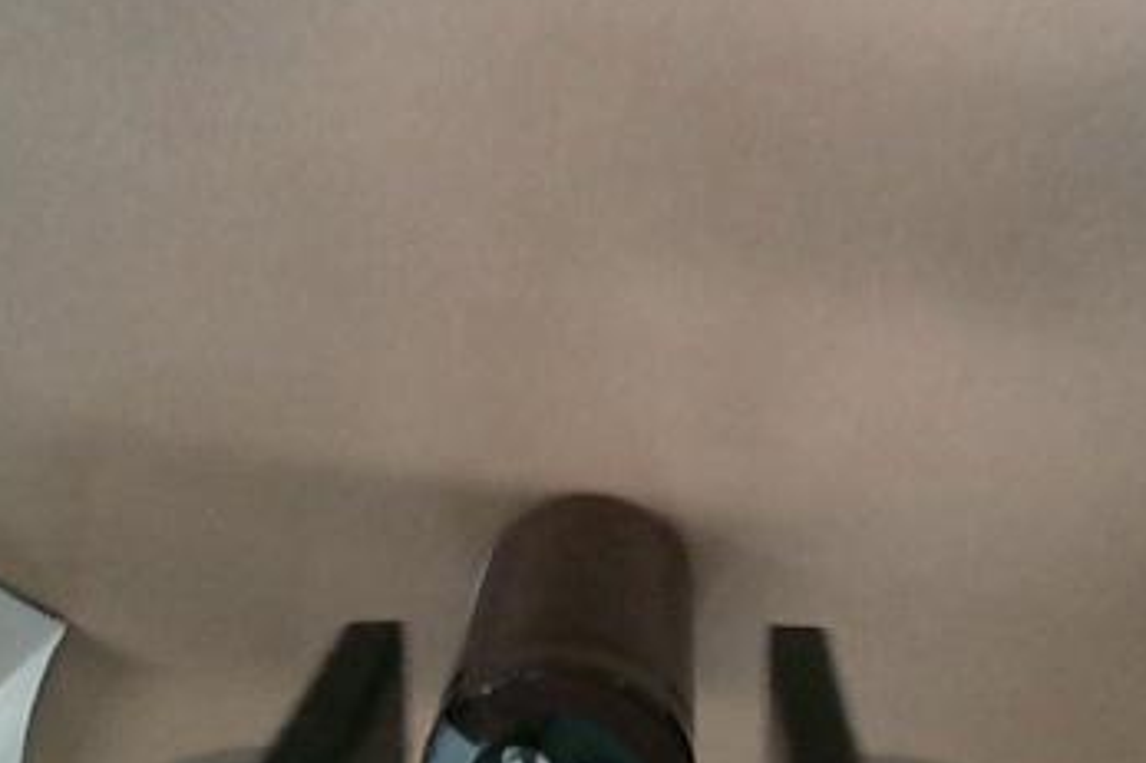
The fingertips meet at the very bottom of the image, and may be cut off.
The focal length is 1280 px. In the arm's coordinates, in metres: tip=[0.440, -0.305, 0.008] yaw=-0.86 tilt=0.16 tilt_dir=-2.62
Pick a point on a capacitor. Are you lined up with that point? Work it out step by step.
Capacitor: pixel (563, 695)
Going straight down, the gripper lands at: (580, 742)
Offset right in the picture ~ 0.001 m
Offset up in the picture ~ 0.024 m
Picture right, in the arm's axes = (cos(yaw), sin(yaw)) = (cos(-0.86), sin(-0.86)) = (0.652, -0.758)
Picture up, in the arm's axes = (-sin(yaw), cos(yaw)) = (0.758, 0.652)
Move = offset right * picture right + offset up * picture up = 0.001 * (0.652, -0.758) + 0.024 * (0.758, 0.652) = (0.019, 0.015) m
Target = tip + move = (0.440, -0.305) + (0.019, 0.015) = (0.459, -0.290) m
Length of the move = sqrt(0.019**2 + 0.015**2) = 0.024 m
Lined up (within 0.02 m)? 0.024 >= 0.02, so no
